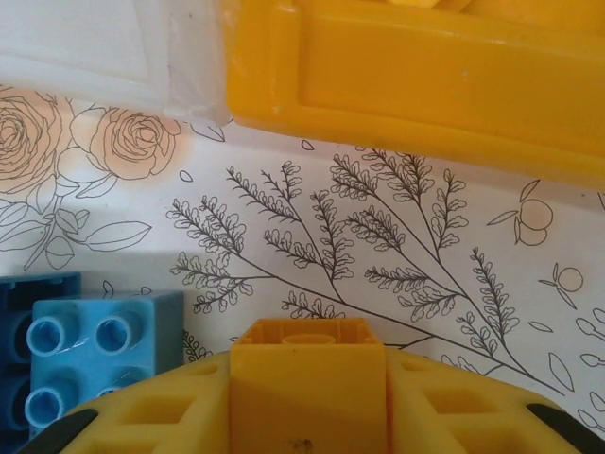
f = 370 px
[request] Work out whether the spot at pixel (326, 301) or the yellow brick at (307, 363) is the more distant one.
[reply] spot at pixel (326, 301)
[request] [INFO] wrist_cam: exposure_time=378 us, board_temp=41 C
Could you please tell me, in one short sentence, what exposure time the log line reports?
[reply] The log line reports an exposure time of 378 us.
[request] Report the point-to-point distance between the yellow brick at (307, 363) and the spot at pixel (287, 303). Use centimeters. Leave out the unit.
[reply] 3.5
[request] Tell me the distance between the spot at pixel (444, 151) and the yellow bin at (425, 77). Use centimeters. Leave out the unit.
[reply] 1.7
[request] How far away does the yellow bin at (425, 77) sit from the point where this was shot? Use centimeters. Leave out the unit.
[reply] 6.9
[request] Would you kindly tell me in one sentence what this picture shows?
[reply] A gripper with yellow jaws holds a yellow toy brick above a surface printed with flowers and leafy branches, with blue bricks to the left and a yellow and a whitish container at the top.
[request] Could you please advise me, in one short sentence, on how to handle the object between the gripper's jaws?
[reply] Hold it firmly by its flat opposite sides and keep it level so it doesn't slip.
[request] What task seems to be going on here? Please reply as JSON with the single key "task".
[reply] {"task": "picking up or placing toy building bricks, possibly sorting them into containers by colour"}
